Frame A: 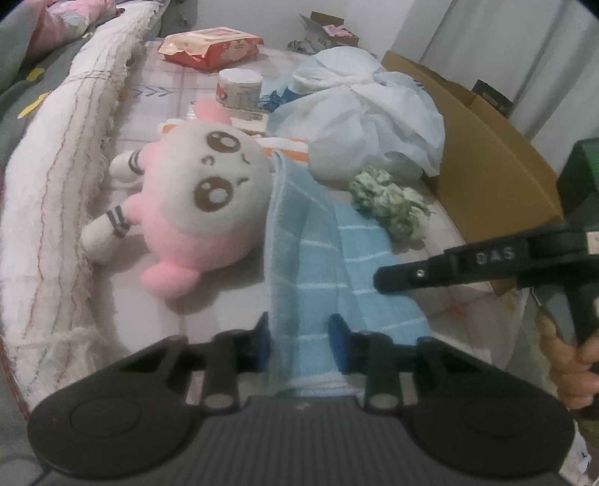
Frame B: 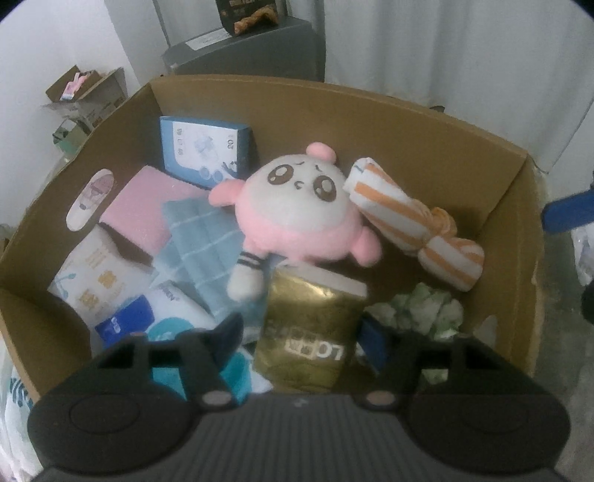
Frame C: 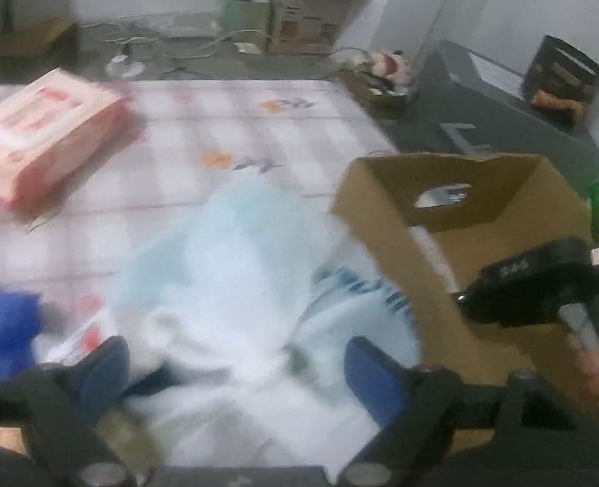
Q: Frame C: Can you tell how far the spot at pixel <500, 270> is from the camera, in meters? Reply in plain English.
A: The estimated depth of the spot at pixel <500, 270> from the camera is 0.29 m.
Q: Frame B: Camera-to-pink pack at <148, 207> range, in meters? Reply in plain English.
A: From where the picture was taken, the pink pack at <148, 207> is about 0.25 m away.
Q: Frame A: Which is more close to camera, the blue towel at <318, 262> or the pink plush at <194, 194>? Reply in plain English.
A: Between the blue towel at <318, 262> and the pink plush at <194, 194>, the one closer to the camera is the pink plush.
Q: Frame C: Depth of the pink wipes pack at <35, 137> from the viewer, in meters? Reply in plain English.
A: The estimated depth of the pink wipes pack at <35, 137> from the camera is 0.35 m.
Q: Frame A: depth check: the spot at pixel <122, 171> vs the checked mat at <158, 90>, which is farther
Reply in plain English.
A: Between the spot at pixel <122, 171> and the checked mat at <158, 90>, the greater distance from the camera belongs to the checked mat at <158, 90>.
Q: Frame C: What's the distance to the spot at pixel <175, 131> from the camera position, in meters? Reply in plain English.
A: The camera is separated from the spot at pixel <175, 131> by 0.49 m.
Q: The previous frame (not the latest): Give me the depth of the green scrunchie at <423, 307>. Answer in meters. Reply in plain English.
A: The camera is separated from the green scrunchie at <423, 307> by 0.17 m.
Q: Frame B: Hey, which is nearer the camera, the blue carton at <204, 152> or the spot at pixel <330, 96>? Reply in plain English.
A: Weighing the blue carton at <204, 152> against the spot at pixel <330, 96> for camera distance, the nearer is the spot at pixel <330, 96>.
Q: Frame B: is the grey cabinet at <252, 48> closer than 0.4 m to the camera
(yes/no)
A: No.
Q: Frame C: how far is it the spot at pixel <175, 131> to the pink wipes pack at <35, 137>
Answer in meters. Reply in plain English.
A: The distance from the spot at pixel <175, 131> to the pink wipes pack at <35, 137> is 0.18 m.
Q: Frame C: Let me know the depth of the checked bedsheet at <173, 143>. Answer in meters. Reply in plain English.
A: The checked bedsheet at <173, 143> is at a depth of 0.48 m.
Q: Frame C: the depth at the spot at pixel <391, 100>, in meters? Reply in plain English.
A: The depth of the spot at pixel <391, 100> is 1.52 m.
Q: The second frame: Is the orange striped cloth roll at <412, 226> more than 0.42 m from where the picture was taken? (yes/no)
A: No.
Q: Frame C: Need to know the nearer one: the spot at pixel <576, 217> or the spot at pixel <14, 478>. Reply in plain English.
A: Of the spot at pixel <14, 478> and the spot at pixel <576, 217>, the one nearer the lens is the spot at pixel <14, 478>.
